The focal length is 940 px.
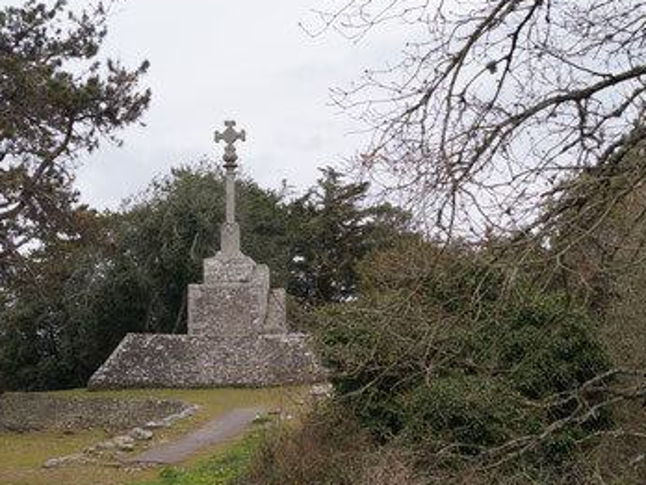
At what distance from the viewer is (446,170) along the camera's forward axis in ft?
17.5

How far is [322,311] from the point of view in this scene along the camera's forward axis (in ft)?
38.9

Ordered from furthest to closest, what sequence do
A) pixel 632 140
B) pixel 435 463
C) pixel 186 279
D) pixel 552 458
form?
pixel 186 279
pixel 552 458
pixel 435 463
pixel 632 140

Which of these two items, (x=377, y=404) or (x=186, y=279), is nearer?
(x=377, y=404)

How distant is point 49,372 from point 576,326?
2902 centimetres

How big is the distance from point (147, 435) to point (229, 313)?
12296mm

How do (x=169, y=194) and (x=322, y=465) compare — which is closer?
(x=322, y=465)

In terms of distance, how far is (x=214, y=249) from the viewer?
1461 inches

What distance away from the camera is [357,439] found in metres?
11.0

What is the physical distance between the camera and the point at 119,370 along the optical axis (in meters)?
26.3

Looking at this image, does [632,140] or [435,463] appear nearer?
[632,140]

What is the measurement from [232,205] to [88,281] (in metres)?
9.12

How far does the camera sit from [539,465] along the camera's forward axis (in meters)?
9.61

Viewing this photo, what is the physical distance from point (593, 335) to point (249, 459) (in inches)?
186

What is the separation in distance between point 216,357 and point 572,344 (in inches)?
672

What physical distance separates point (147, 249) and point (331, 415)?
2669 cm

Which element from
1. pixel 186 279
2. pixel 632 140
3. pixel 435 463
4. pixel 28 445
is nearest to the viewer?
pixel 632 140

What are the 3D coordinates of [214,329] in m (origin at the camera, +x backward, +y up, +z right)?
(-29.39, -2.75, -3.43)

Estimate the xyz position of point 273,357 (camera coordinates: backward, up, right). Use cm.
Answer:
(-2615, -321, -139)

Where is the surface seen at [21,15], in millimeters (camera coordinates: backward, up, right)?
(-21132, 5208, -6925)

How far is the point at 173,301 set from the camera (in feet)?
124

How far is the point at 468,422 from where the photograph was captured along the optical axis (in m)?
10.4

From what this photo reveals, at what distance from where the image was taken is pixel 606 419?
9.94 metres
